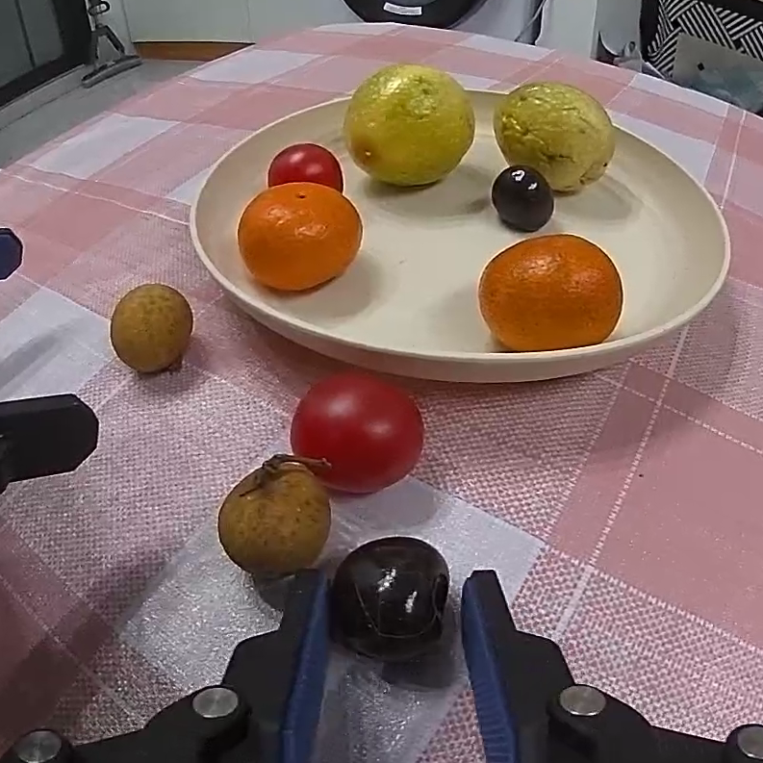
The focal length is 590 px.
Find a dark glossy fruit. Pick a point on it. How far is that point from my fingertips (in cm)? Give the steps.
Where the fingertips would meet: at (398, 610), depth ≈ 12.9 cm
Dark glossy fruit: at (391, 587), depth ≈ 11.3 cm
Ahead = object depth - fingertip depth = 11.3 - 12.9 = -1.6 cm
Right of the fingertips ≈ -0.2 cm
Down from the fingertips ≈ -0.9 cm
Distance = √(ahead² + right² + down²) = √((-1.6)² + (-0.2)² + (-0.9)²) = 1.8 cm
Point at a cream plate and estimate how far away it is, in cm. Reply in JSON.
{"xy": [401, 313], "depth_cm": 18.6}
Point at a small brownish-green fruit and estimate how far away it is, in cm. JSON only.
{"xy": [150, 321], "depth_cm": 16.1}
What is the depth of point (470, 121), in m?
0.208
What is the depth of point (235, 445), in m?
0.161
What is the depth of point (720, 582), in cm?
13.0
